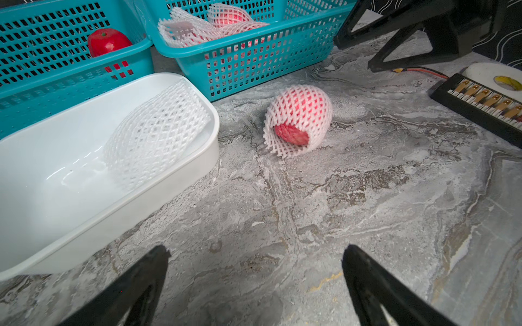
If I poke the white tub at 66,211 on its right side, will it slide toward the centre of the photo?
no
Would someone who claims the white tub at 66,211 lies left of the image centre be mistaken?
no
